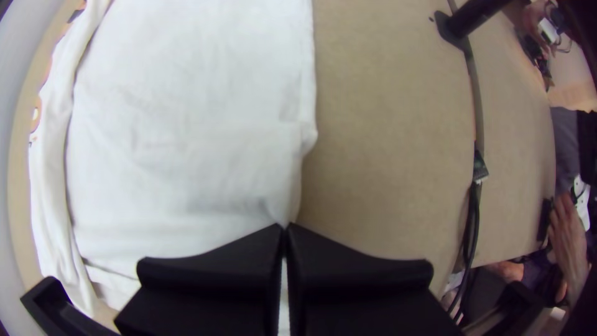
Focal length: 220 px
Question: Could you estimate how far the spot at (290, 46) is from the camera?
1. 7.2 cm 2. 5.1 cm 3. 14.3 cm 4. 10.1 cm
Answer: 3.

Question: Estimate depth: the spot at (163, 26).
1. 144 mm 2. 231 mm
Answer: 1.

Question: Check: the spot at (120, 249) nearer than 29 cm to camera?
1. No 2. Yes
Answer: 2.

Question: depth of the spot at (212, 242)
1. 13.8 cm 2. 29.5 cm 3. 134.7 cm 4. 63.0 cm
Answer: 1.

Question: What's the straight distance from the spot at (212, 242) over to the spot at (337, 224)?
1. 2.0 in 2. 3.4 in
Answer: 2.

